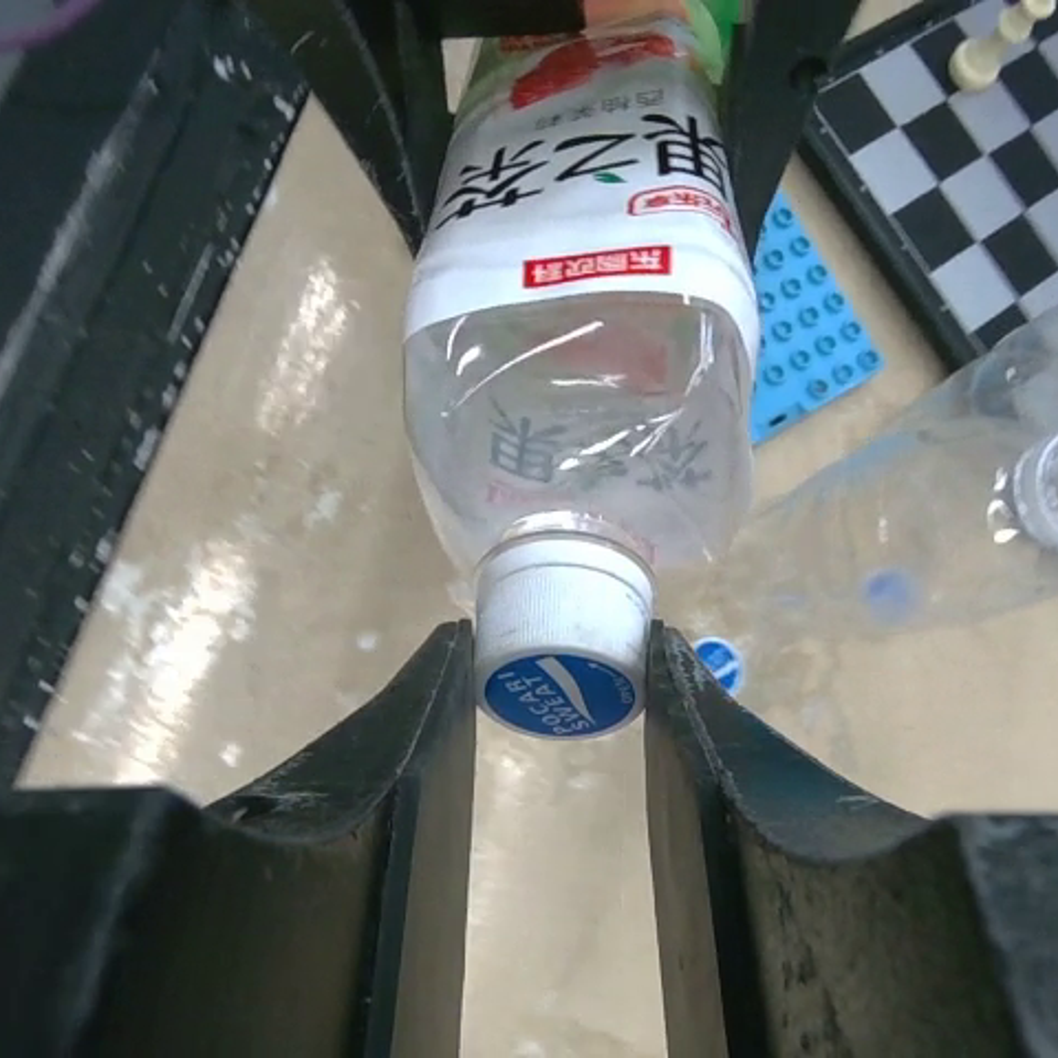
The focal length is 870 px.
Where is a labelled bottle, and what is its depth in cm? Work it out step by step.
Location: (585, 318)
Edges: (405, 402), (750, 355)
Size in the image = sqrt((750 - 405)^2 + (402 - 355)^2) = 348 px
Real size ≈ 6.3 cm
Distance from the camera = focal length * real size / size in the image = 870 * 6.3 / 348 = 15.8 cm
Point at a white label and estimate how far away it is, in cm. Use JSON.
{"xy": [585, 181], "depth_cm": 16.8}
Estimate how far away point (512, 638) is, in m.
0.136
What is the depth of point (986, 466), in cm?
23.6
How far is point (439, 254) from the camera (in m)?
0.162
